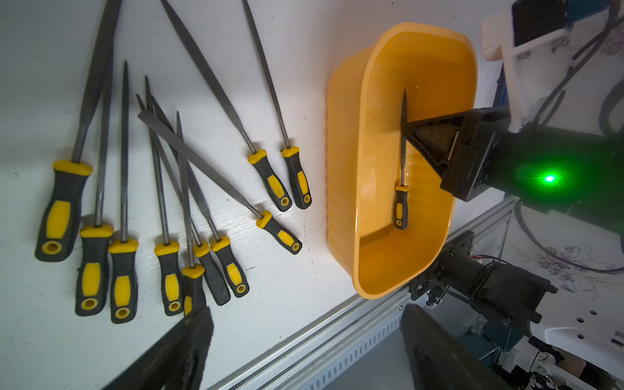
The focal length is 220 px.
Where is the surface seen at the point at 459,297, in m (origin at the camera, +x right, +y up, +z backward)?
(0.270, -0.176, -0.389)

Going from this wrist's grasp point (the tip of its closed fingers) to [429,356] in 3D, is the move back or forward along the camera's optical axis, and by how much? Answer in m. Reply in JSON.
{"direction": "back", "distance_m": 0.021}

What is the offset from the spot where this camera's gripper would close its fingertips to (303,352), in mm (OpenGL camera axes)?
(-7, -160, -211)

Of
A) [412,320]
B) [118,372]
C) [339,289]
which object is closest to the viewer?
[412,320]

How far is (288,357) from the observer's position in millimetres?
293

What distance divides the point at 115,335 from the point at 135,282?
0.055 meters

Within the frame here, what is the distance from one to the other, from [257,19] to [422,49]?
15.5 centimetres

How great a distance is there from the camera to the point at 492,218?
0.536 m

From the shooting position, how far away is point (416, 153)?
11.92 inches

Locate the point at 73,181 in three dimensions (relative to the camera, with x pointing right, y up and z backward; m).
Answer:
(-0.147, 0.006, -0.136)

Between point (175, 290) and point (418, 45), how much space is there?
0.956 feet

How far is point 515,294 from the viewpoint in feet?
1.097

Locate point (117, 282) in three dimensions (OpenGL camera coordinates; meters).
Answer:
(-0.139, -0.062, -0.159)

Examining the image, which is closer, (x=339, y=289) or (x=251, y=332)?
(x=251, y=332)

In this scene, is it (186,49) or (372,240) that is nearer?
(186,49)

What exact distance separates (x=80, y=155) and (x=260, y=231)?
5.54 inches

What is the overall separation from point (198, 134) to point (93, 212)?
8.8cm

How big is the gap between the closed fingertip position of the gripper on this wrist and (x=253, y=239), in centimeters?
13.7

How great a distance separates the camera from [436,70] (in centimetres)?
24.4

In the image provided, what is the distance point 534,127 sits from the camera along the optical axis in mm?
173

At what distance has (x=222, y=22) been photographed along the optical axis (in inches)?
6.38

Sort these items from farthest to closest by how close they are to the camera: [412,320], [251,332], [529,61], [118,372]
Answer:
[251,332], [118,372], [529,61], [412,320]

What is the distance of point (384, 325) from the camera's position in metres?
0.396

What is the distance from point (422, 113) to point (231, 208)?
25.8cm

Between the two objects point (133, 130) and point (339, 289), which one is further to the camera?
point (339, 289)

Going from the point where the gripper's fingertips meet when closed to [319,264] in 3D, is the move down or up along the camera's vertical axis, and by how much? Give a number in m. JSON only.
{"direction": "down", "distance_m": 0.036}

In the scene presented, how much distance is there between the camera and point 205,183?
185 millimetres
